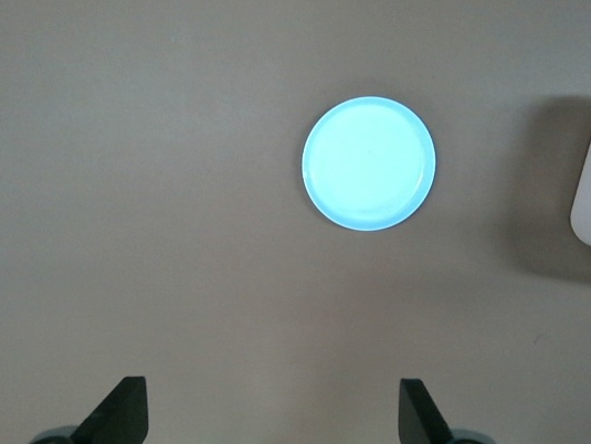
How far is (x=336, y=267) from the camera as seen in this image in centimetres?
64.5

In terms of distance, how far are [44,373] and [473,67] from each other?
2.694 ft

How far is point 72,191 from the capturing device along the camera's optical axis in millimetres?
656

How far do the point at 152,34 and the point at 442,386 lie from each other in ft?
2.234

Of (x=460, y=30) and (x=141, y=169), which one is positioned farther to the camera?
(x=141, y=169)

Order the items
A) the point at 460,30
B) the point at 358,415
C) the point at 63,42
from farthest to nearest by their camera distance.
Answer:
the point at 358,415
the point at 63,42
the point at 460,30

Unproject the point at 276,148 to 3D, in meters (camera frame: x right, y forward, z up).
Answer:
(-0.027, 0.625, 0.105)

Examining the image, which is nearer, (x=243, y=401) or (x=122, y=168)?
(x=122, y=168)

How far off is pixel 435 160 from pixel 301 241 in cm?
22.6

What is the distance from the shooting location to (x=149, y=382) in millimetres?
696

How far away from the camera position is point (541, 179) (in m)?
0.605

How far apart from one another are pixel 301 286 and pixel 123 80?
1.307 feet

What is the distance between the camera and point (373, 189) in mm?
620

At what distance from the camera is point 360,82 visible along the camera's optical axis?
603 mm

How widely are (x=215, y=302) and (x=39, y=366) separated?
32.9 cm

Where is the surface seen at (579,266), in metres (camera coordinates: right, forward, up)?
(0.418, 0.619, -0.066)

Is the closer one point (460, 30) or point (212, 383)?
point (460, 30)

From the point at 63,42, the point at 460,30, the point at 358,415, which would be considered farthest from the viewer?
the point at 358,415

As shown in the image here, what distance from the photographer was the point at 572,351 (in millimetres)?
639

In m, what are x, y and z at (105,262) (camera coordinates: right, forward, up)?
(-0.298, 0.669, -0.064)

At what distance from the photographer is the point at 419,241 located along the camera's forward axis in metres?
0.631

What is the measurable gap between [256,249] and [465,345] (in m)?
0.355

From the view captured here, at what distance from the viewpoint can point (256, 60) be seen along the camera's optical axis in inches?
23.94
